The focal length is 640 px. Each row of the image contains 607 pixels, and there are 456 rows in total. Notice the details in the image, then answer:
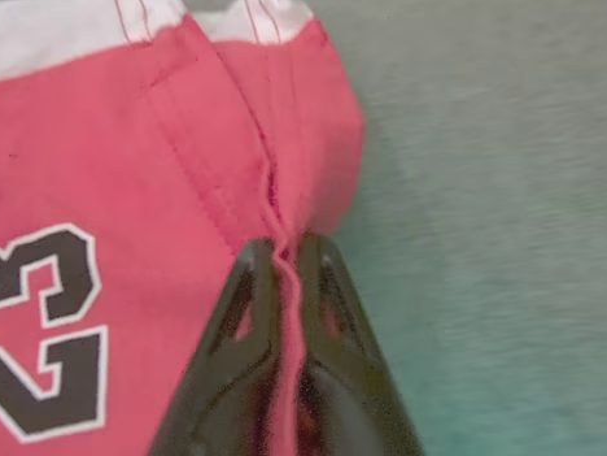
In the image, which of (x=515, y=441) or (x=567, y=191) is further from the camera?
(x=567, y=191)

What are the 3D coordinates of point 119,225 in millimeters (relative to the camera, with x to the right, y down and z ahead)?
(-35, 0, 120)

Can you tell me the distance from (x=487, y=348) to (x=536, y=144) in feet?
0.192

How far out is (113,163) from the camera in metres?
0.128

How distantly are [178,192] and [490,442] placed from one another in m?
0.077

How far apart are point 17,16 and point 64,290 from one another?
77 millimetres

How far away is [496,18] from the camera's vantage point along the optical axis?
0.622 ft

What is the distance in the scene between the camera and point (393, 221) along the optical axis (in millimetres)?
149

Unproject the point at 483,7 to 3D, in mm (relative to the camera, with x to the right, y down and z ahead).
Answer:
(54, -66, 192)

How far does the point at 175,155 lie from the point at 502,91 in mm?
94

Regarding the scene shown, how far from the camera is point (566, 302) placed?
0.142m

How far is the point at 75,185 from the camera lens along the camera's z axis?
12.6cm

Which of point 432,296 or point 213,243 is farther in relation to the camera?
point 432,296

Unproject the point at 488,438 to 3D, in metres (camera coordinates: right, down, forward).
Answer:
(0.035, 0.040, 0.125)

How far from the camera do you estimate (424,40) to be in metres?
0.182

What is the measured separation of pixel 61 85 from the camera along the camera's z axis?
0.140m

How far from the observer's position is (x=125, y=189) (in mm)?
124

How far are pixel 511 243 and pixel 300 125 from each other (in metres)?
0.059

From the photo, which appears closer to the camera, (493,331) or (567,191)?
(493,331)

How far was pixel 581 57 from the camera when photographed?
0.600ft

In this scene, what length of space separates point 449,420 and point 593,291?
46mm
